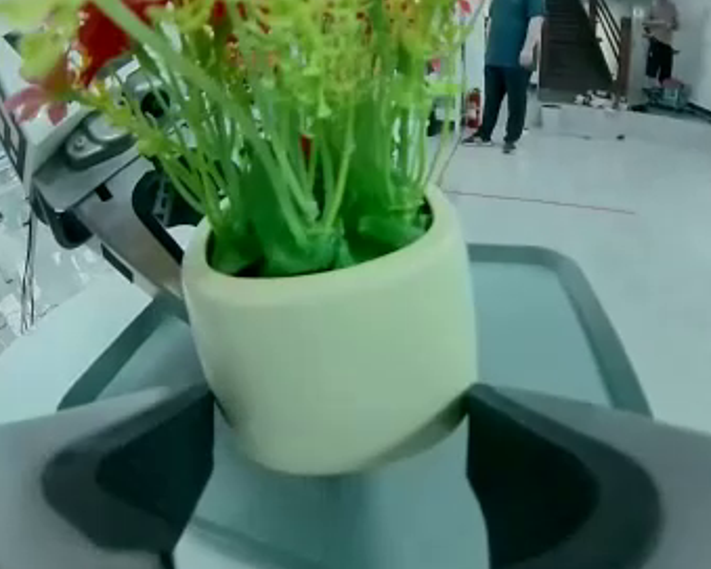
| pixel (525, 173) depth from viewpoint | 2.15 m. |
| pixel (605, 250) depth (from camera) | 1.40 m. |
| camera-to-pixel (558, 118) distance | 2.90 m. |
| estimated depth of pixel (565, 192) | 1.88 m. |
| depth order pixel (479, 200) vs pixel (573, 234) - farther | Pixel (479, 200). |
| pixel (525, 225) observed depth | 1.61 m. |
